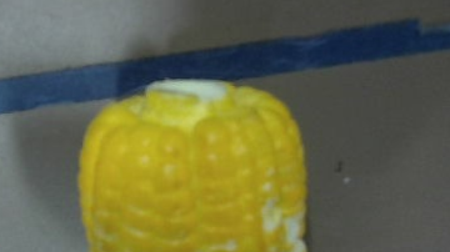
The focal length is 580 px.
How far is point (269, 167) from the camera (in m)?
0.126
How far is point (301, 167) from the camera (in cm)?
13.5
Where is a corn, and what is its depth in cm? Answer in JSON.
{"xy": [194, 175], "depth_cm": 12.4}
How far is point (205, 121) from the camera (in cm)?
12.8
